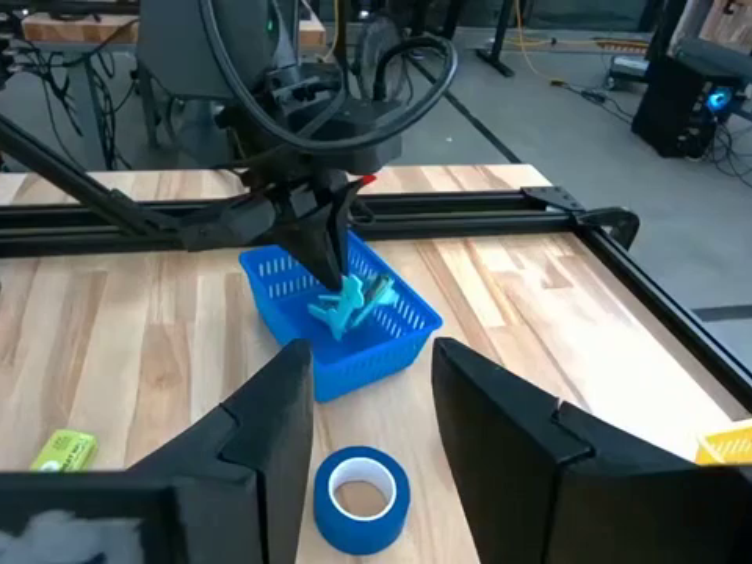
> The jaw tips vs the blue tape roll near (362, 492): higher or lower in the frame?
higher
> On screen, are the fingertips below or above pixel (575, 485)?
above
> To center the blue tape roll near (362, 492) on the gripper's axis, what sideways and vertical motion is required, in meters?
right: 0.007 meters, down: 0.197 meters
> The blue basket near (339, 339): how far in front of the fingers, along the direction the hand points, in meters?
0.300 meters
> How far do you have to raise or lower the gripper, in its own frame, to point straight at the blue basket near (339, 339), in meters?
down: 0.148 meters
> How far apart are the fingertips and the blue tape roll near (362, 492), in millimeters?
262 millimeters
